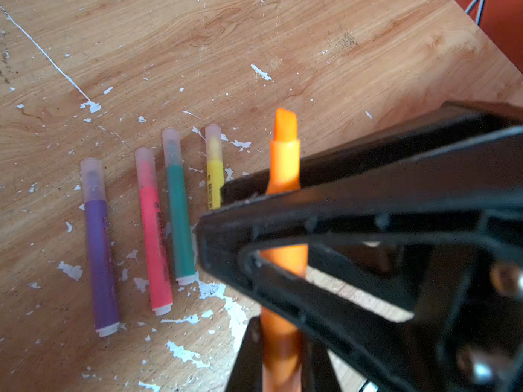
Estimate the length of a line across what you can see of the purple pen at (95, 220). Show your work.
Actual size ≈ 13.5 cm
Opposite edges: (89, 158), (108, 335)
Size in the image = √((108 − 89)² + (335 − 158)²) = 178 px
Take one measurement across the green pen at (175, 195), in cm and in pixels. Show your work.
Actual size ≈ 13.5 cm
Opposite edges: (167, 128), (187, 284)
Size in the image = √((187 − 167)² + (284 − 128)²) = 157 px
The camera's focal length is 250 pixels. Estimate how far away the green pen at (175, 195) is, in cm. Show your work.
Depth = focal length × actual size / size in the image = 250 × 13.5 / 157 = 21.5 cm
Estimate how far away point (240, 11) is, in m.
0.315
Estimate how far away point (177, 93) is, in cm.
26.6
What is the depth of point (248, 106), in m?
0.281
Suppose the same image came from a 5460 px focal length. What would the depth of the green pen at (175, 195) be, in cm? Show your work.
Depth = focal length × actual size / size in the image = 5460 × 13.5 / 157 = 469.5 cm
